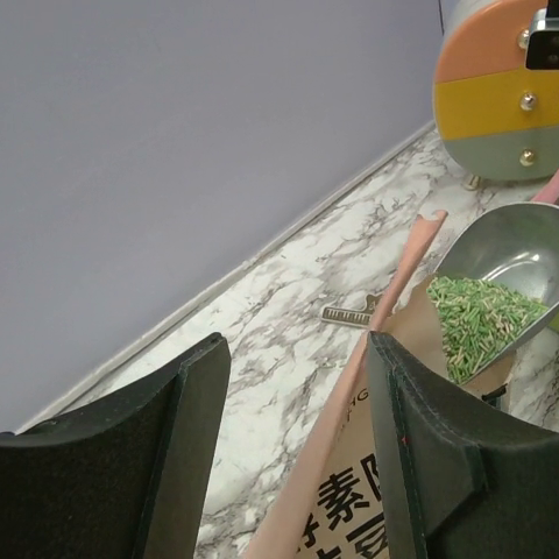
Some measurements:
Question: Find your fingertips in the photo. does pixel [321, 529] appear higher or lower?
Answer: lower

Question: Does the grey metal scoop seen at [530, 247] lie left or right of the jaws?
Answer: right

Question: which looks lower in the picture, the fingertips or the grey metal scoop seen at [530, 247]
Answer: the fingertips

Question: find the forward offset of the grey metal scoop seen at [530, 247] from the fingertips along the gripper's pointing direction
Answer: 13.0 cm

